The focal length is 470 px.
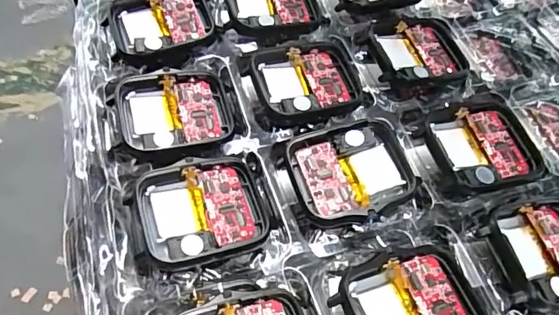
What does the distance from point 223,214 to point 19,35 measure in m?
1.425

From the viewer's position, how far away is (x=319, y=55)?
20.7 cm

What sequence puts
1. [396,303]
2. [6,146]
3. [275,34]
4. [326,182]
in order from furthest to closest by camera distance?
[6,146] → [275,34] → [326,182] → [396,303]

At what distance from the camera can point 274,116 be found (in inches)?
7.32

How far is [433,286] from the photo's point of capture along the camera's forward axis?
0.154 m

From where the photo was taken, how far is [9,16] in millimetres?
1353

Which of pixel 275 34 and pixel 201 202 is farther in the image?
pixel 275 34

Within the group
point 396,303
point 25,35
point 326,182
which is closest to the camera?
point 396,303

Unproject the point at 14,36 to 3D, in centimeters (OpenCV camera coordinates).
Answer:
(-75.9, -34.7, 132.9)

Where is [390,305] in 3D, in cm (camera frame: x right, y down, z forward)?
(3.6, 4.7, 14.9)

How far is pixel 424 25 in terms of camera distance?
0.745 ft

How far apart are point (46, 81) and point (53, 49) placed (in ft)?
0.345

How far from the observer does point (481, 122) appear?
0.635ft

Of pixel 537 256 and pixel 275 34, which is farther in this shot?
pixel 275 34

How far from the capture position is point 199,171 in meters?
0.174

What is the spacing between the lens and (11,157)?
110.8cm

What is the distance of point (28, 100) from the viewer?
1.163 metres

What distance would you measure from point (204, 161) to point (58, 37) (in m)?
1.364

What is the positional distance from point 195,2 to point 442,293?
16.1cm

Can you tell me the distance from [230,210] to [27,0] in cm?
146.0

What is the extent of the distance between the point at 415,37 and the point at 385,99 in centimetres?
3.8

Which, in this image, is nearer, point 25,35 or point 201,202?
point 201,202

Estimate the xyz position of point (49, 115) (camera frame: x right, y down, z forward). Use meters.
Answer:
(-0.563, -0.103, 1.138)
